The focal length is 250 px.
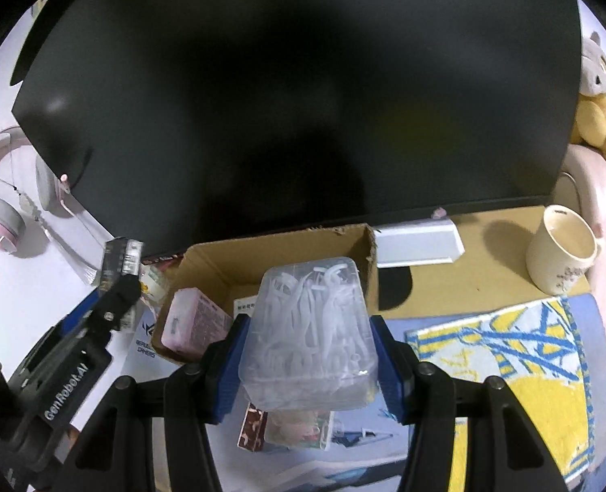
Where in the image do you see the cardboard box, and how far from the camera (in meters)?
[245, 258], 0.309 meters

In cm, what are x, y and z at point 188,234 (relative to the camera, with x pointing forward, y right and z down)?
(29.4, -14.6, -1.5)

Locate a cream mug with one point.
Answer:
(561, 250)

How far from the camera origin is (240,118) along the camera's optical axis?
0.574 ft

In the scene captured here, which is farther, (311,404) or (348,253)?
(348,253)

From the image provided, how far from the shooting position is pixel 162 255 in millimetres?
336

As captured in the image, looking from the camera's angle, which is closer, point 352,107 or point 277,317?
point 277,317

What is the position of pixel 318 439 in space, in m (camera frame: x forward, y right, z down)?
(0.188, 0.014, 0.187)

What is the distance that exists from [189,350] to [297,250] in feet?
0.52

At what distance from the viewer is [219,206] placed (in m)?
0.26

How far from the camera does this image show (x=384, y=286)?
1.002 feet

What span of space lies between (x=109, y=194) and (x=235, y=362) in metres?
0.28

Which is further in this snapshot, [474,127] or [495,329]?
[495,329]

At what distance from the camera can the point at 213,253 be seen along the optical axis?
12.27 inches

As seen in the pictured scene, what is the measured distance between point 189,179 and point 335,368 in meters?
0.22

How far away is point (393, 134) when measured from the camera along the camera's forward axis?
17.8cm

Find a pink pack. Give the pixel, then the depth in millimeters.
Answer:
(192, 324), 218 millimeters

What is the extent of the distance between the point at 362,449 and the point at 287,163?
0.932 feet

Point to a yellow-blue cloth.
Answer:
[513, 371]

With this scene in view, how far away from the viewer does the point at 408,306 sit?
0.28 metres

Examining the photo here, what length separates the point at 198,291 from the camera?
244 mm

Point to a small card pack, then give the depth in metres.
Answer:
(286, 428), 0.201 metres
